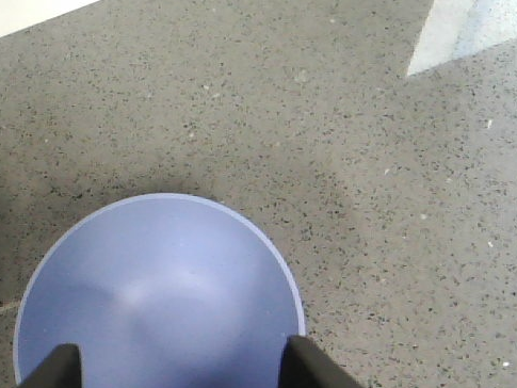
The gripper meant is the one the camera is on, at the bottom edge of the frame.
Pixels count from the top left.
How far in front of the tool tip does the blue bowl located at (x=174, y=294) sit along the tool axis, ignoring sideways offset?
about 0.204 metres
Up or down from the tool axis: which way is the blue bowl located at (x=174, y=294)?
down
